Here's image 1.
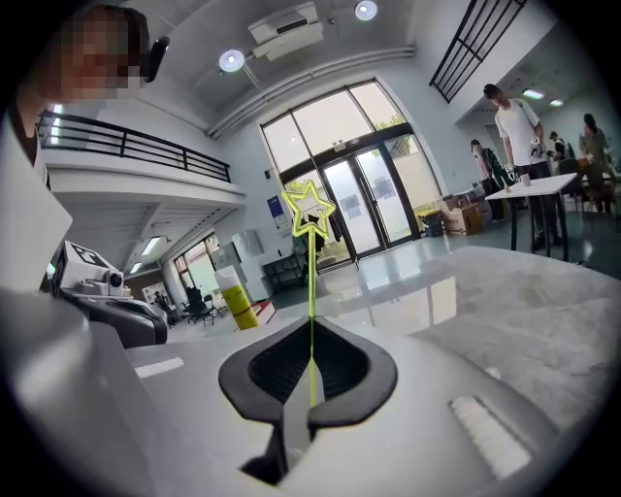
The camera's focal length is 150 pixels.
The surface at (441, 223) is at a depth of 8.3 feet.
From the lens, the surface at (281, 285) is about 11.0 feet away.
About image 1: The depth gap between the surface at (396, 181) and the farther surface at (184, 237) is 3.4 feet.
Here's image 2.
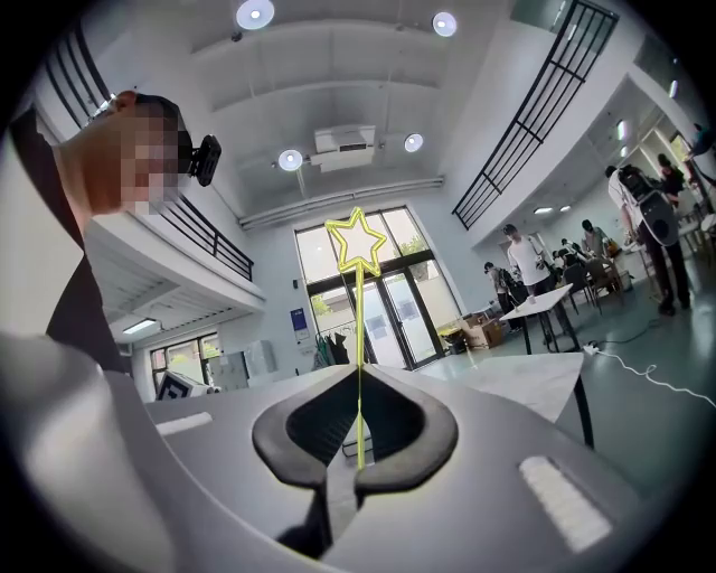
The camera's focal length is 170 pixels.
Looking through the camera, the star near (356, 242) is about 14.6 feet away.
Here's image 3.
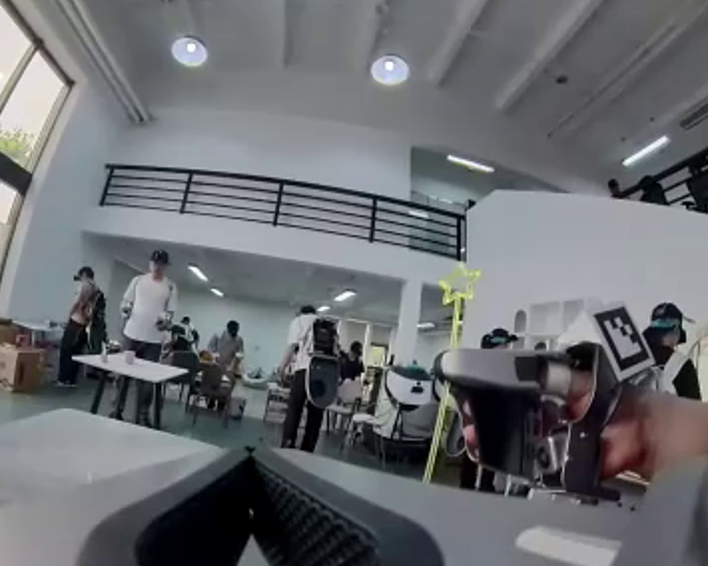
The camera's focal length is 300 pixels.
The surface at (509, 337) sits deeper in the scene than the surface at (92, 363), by 5.3 feet.
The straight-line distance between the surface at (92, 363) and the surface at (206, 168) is 12.5 feet.
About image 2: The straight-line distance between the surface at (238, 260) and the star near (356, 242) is 9.5 feet.
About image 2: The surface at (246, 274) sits 11.2 feet from the camera.
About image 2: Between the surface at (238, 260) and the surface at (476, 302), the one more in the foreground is the surface at (238, 260).
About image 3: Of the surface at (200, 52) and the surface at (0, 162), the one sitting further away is the surface at (200, 52).
